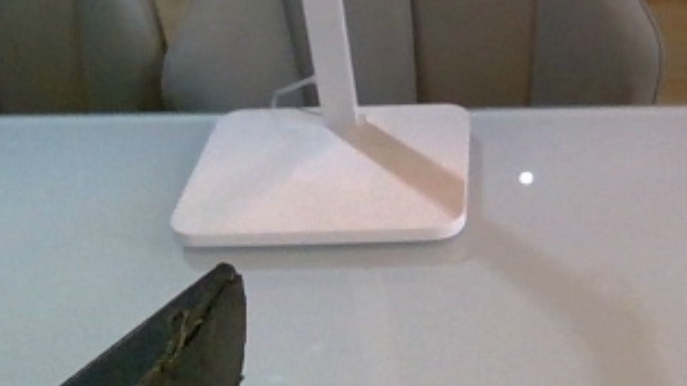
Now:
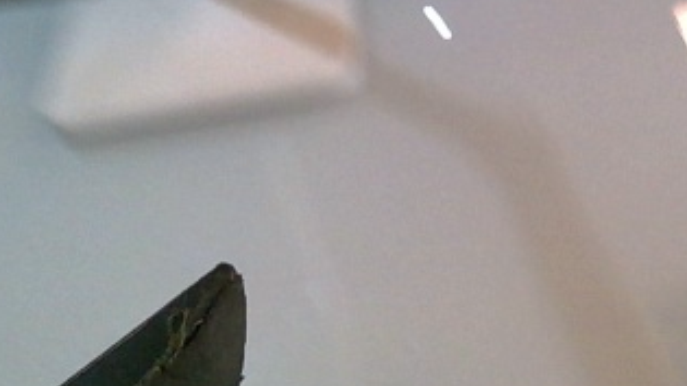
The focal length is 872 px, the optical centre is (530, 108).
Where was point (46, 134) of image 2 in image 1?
[166, 241]
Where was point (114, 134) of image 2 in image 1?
[227, 250]
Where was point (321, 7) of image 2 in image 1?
[437, 157]
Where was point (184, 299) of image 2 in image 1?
on the gripper
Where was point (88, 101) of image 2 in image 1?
[210, 216]
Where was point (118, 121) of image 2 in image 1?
[234, 238]
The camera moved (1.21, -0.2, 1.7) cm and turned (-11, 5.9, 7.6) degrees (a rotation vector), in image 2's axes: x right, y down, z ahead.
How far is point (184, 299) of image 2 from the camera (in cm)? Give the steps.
Same point in image 1: it moves with the camera, so can't triangulate
Depth by eye ~ 9.2 cm
